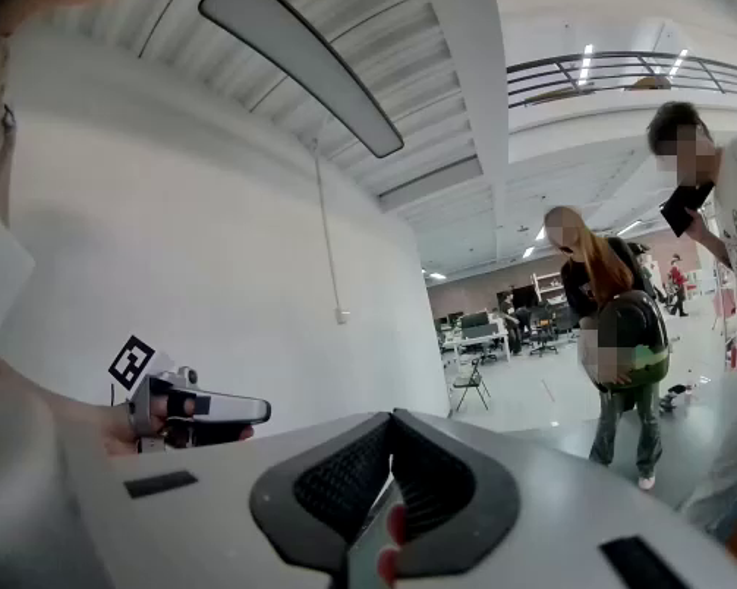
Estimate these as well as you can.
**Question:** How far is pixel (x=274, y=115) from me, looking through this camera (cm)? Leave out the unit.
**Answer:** 121.0

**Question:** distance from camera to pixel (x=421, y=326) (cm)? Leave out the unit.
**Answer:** 260.1

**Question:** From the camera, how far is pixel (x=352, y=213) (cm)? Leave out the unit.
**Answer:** 185.8

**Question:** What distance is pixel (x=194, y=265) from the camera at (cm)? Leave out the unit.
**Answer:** 74.1

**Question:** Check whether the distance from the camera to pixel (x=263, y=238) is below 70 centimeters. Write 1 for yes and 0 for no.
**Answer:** 0

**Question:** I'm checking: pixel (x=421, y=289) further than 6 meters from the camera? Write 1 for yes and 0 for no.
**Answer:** 0

